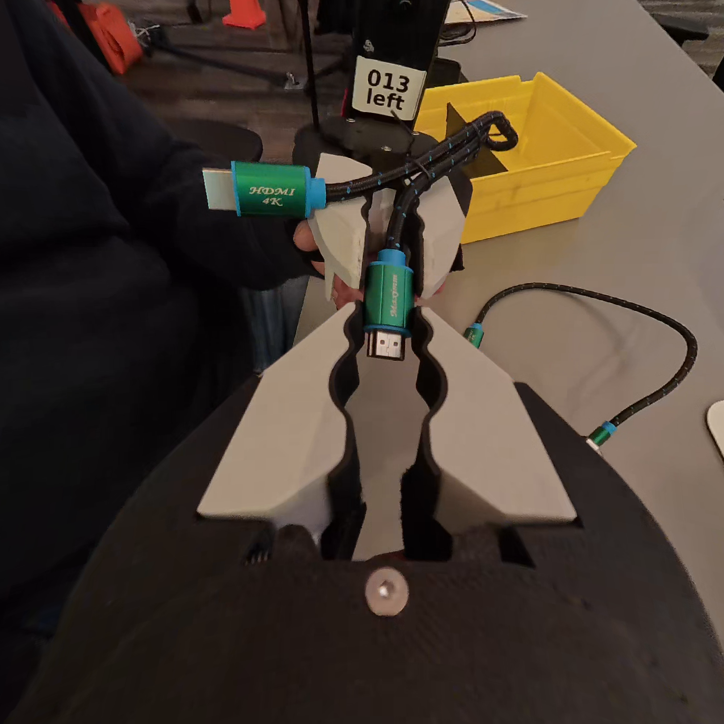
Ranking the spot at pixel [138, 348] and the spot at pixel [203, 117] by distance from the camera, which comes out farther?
The spot at pixel [203, 117].
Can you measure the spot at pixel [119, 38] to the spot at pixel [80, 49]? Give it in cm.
303.0cm.
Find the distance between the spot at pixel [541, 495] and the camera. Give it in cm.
6.6cm.
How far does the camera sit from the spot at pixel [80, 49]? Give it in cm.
27.5cm.
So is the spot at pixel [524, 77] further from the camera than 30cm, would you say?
Yes.
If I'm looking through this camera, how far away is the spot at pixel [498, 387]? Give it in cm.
9.1cm.
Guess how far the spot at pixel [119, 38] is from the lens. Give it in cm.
229.9cm.
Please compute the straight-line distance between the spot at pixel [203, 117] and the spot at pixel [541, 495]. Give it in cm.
262.4cm.
